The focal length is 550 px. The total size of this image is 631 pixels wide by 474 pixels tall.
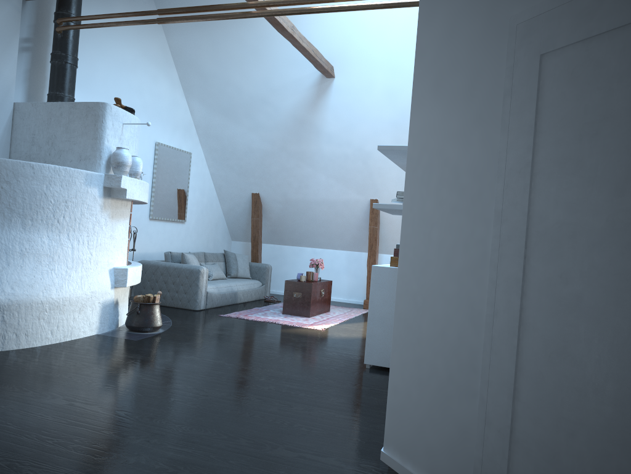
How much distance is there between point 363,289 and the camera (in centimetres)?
1000

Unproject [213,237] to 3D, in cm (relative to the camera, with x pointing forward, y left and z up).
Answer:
(1028, 192, -2)

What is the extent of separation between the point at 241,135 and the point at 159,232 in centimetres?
212

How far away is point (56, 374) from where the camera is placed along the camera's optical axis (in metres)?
3.91

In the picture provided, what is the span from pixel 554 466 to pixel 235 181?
8.54 meters

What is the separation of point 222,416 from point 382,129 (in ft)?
19.4

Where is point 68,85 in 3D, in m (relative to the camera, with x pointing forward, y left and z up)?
(6.11, 2.77, 1.69)

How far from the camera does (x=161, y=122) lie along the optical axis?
8.52m

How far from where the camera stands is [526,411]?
2.00 metres

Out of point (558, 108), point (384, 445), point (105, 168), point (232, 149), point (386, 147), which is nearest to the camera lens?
point (558, 108)

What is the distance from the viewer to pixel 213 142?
949 centimetres

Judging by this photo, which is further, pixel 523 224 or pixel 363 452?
pixel 363 452

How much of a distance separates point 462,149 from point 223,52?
6.67 meters

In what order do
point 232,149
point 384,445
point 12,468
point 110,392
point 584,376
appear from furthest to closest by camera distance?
point 232,149 > point 110,392 > point 384,445 > point 12,468 > point 584,376

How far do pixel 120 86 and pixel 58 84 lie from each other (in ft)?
5.27

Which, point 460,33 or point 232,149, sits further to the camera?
point 232,149

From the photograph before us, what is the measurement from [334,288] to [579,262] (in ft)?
27.6

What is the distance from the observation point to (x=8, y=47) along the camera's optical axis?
5.71m

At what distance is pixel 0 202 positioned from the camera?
4.74 metres

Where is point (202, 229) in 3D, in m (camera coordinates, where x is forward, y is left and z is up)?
(9.88, 2.05, 0.14)

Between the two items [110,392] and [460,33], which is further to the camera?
[110,392]

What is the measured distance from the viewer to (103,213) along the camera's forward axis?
5499mm

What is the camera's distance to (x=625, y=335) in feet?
5.47
